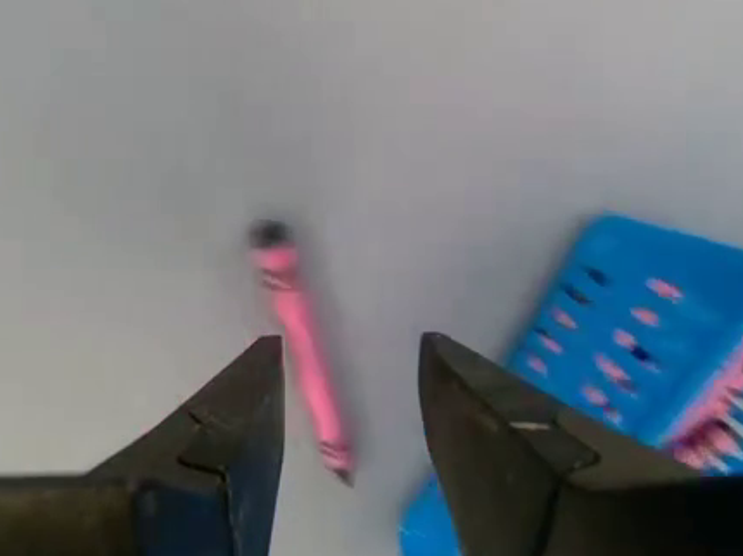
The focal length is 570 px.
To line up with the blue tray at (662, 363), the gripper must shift right.
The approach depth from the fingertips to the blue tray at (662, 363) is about 0.010 meters.
